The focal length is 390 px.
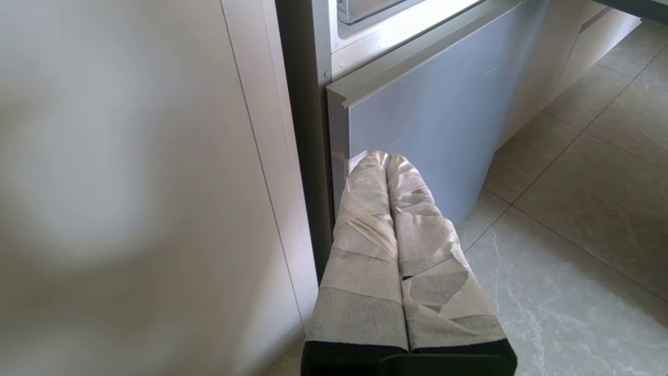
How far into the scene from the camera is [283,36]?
1.745 ft

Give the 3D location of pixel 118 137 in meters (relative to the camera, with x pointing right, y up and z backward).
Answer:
(-0.223, 0.053, -0.413)

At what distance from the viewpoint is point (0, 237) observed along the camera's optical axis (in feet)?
1.289

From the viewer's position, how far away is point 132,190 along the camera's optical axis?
1.521ft

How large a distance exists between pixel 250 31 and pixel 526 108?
1.295 metres

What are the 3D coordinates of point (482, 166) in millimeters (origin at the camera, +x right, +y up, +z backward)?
(436, 64, -1148)

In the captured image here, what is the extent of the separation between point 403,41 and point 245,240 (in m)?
0.421

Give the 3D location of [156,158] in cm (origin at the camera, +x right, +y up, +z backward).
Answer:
(-20.5, 3.4, -46.2)

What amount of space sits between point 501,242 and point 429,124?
0.770 m

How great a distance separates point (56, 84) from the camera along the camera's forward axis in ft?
1.140

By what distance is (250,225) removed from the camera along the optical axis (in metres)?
0.660

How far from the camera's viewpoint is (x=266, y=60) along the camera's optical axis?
1.612 feet

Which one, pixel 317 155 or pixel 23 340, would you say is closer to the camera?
pixel 23 340

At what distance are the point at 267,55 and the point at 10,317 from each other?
41.8cm

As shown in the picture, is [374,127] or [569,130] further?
[569,130]

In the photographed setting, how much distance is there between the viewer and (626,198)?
4.700 ft

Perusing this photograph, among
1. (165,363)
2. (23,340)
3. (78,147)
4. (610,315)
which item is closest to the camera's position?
(78,147)

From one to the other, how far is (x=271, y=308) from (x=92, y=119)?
60.6cm

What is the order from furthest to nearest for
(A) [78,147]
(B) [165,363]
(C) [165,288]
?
(B) [165,363]
(C) [165,288]
(A) [78,147]

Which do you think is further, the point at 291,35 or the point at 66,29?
the point at 291,35

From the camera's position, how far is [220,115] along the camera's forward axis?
0.488 meters

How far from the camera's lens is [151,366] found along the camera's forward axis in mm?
689

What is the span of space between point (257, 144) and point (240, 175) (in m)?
0.053
